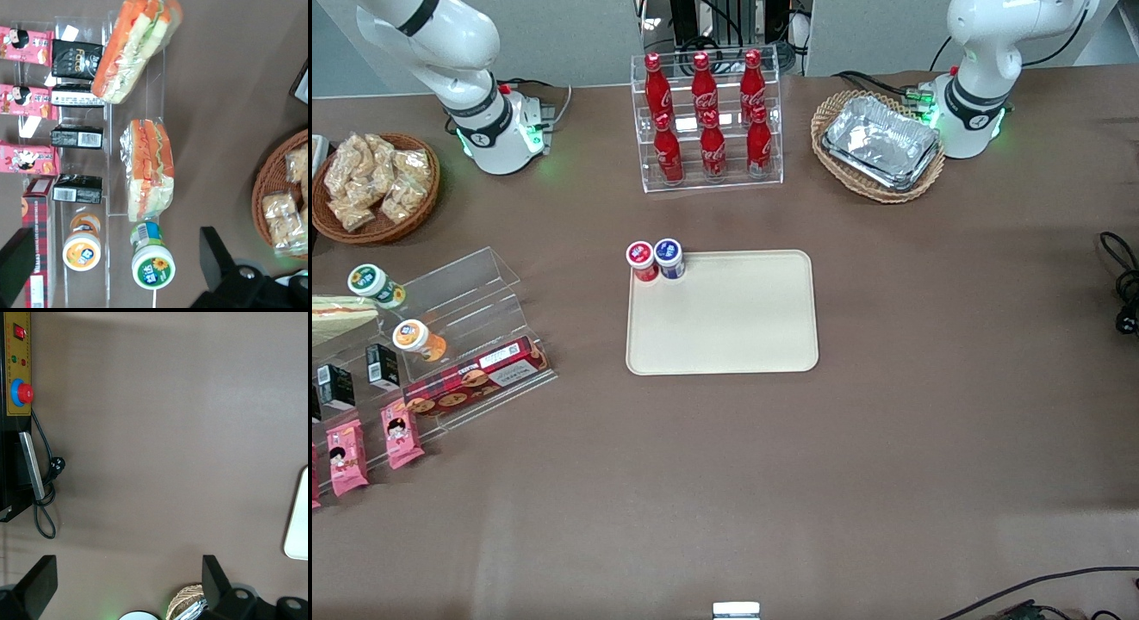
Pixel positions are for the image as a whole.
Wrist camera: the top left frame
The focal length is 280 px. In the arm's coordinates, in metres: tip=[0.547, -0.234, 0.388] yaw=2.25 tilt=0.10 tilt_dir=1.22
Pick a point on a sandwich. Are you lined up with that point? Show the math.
Sandwich: pixel (150, 168)
Going straight down, the gripper lands at: (122, 117)
Error right in the picture: about 0.031 m
Error up in the picture: about -0.022 m
Picture right, in the arm's axes = (cos(yaw), sin(yaw)) = (cos(2.25), sin(2.25)) = (-0.628, 0.778)
Picture up, in the arm's axes = (-sin(yaw), cos(yaw)) = (-0.778, -0.628)
Move = error right * picture right + error up * picture up = 0.031 * (-0.628, 0.778) + (-0.022) * (-0.778, -0.628) = (-0.002, 0.038) m
Goal = tip + move = (0.547, -0.234) + (-0.002, 0.038) = (0.545, -0.196) m
Length of the move = sqrt((-0.002)^2 + 0.038^2) = 0.038 m
Lined up (within 0.02 m)? 0.038 >= 0.02, so no
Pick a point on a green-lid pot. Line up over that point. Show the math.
Green-lid pot: pixel (153, 263)
Going straight down, the gripper lands at: (122, 117)
Error right in the picture: about 0.035 m
Error up in the picture: about -0.151 m
Picture right, in the arm's axes = (cos(yaw), sin(yaw)) = (cos(2.25), sin(2.25)) = (-0.628, 0.778)
Picture up, in the arm's axes = (-sin(yaw), cos(yaw)) = (-0.778, -0.628)
Move = error right * picture right + error up * picture up = 0.035 * (-0.628, 0.778) + (-0.151) * (-0.778, -0.628) = (0.095, 0.122) m
Goal = tip + move = (0.547, -0.234) + (0.095, 0.122) = (0.642, -0.112) m
Length of the move = sqrt(0.095^2 + 0.122^2) = 0.155 m
Lined up already (within 0.02 m)? 0.155 >= 0.02, so no
